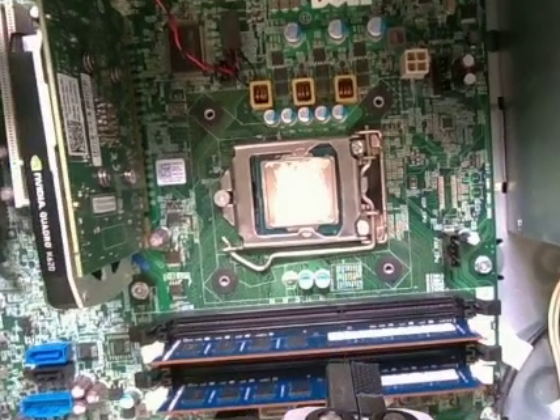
Give me the depth of the spot at (58,301). I need it in cm. Just the number.
17.4
Is distance camera to the spot at (5,62) smaller than 10 cm?
No
Please report the distance between the lens and the spot at (386,335). I need it in cm. Just the number.
21.8
Tell me the distance between the camera and the spot at (190,110). I need it in cm. Just the number.
23.4
how far is the spot at (257,165) from the spot at (58,301) in real life
I need it in cm. Just the number.
9.9
Distance of the spot at (389,162) from the lens? I need it in cm. Just the number.
23.1
